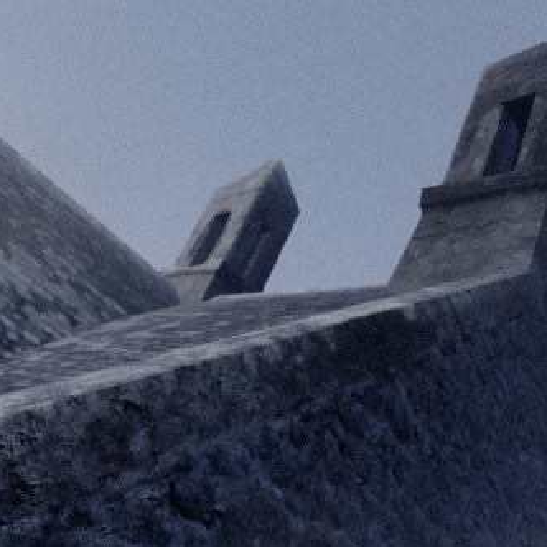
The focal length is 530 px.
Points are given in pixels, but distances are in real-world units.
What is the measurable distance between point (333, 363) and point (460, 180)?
444 cm

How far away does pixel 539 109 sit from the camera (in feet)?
21.3

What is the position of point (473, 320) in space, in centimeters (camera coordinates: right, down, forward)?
(134, 34, 395)

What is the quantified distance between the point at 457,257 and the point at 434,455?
2668 mm

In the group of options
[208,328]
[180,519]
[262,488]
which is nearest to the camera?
[180,519]

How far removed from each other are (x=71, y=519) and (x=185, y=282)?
857 cm

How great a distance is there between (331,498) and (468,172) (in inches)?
192

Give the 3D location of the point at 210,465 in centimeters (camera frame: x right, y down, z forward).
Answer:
(-26, 76, 204)

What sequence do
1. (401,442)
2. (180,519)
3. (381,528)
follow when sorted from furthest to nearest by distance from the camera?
(401,442), (381,528), (180,519)

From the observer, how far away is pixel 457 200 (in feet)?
20.3

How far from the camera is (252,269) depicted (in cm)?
1061

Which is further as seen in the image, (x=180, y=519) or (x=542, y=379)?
(x=542, y=379)

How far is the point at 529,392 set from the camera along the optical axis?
466 cm

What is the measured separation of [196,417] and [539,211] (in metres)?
4.52

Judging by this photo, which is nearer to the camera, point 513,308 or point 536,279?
point 513,308

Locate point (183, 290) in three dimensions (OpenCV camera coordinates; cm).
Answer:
(-174, 35, 988)

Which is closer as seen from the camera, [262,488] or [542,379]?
[262,488]

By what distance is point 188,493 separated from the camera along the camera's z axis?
6.40ft

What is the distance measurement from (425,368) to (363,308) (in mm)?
515

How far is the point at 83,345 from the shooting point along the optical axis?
15.4 feet

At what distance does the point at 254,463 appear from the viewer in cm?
223

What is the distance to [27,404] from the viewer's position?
1.63m

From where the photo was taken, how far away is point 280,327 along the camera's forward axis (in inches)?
113
